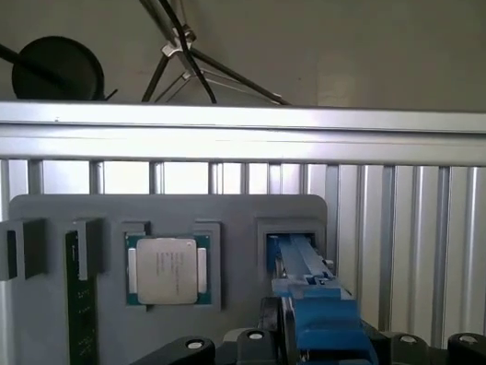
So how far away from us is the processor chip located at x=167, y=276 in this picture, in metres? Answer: 0.228 metres.
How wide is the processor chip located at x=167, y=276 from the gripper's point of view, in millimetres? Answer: 38 millimetres.
